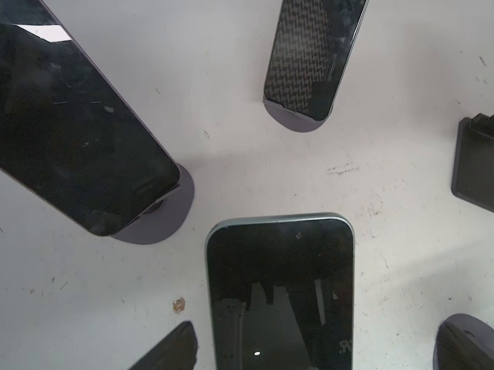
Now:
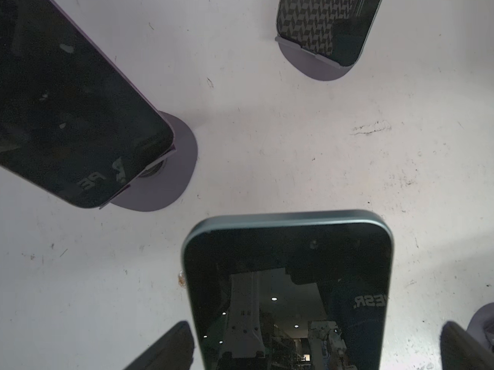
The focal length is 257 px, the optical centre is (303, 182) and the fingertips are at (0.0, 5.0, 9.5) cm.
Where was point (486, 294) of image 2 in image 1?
[449, 307]
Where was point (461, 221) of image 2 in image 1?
[421, 243]
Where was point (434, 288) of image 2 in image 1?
[404, 303]
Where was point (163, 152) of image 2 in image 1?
[170, 189]
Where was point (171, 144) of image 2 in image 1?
[177, 182]
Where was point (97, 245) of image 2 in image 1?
[97, 277]
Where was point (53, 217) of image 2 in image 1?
[56, 253]
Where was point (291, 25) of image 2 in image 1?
[270, 88]
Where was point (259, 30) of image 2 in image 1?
[248, 94]
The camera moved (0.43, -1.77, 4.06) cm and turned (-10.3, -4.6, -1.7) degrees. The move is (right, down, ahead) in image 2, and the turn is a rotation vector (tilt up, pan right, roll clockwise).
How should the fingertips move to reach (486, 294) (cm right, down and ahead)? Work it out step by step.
Match in image 1: (449, 307)
Lens distortion: small, but non-square pixels can throw off triangulation
Depth by eye ~ 23.9 cm
Right of the camera ~ 17.0 cm
Down from the camera ~ 9.7 cm
Offset = (right, down, depth) - fingertips = (17.0, 9.7, 23.9) - (0.0, 5.0, 9.5) = (17.0, 4.7, 14.4) cm
Between the fingers? no
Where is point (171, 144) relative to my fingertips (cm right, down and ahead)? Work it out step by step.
Match in image 1: (177, 182)
Lens distortion: small
Without the rotation = (177, 182) rotated by (10.3, 4.6, 1.7) degrees = (201, 133)
Disparity in x = 201 - 171 = 30 px
Pixels from centre = 201 - 303 = -102 px
Depth = (focal length * move right - pixels from centre * move ahead) / disparity = (257 * 0.43 - (-102) * 4.06) / 30 = (110.51 - (-414.12)) / 30 = 524.63 / 30 = 17.5 cm
Right of the camera = (x - centre x) * depth / focal length = (171 - 303) * 17.5 / 257 = -9.0 cm
Down from the camera = (y - centre y) * depth / focal length = (144 - 182) * 17.5 / 257 = -2.6 cm
Offset = (right, down, depth) - fingertips = (-9.0, -2.6, 17.5) - (0.0, 5.0, 9.5) = (-9.0, -7.6, 8.0) cm
Between the fingers? no
